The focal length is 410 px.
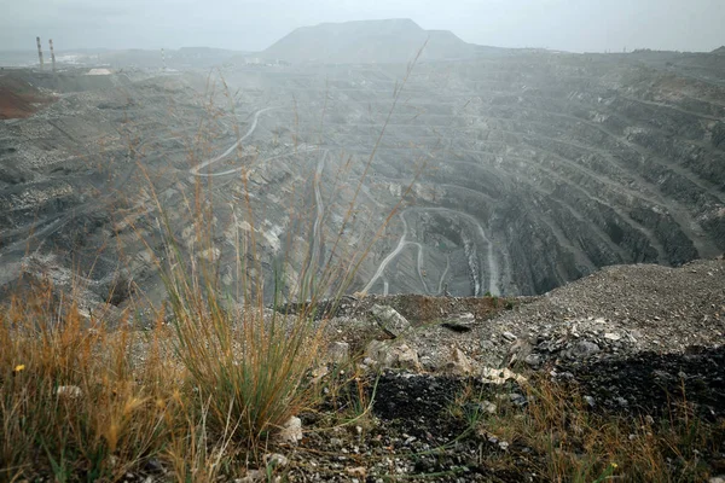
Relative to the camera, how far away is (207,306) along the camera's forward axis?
2479 mm

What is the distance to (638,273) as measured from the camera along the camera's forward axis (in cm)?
1259

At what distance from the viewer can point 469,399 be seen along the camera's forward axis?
2.76m

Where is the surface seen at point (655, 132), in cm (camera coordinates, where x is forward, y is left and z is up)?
(3203, -2304, 860)

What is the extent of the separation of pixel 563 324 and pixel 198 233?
23.3 ft

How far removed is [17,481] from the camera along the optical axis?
1.33m

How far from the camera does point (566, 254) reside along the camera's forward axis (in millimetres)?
29969

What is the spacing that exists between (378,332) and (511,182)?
122ft

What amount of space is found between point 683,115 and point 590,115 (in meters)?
9.97

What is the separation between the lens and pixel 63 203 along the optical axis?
22.8 meters

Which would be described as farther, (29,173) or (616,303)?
(29,173)

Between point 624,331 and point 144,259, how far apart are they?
21415mm

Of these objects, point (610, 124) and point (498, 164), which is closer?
point (610, 124)

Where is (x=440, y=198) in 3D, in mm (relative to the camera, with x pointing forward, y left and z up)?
(46031, -8805, 4846)

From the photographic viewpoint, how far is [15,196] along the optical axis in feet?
71.1

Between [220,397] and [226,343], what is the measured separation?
0.24m

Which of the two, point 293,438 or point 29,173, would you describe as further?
point 29,173

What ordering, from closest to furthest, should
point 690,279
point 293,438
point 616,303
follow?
point 293,438
point 616,303
point 690,279

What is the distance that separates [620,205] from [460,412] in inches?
1261

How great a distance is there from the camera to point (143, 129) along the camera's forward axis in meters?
29.5

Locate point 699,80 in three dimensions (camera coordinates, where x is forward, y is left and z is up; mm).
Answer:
(33219, -27437, 13152)

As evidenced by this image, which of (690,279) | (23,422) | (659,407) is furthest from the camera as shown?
(690,279)

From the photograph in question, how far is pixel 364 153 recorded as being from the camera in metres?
48.9
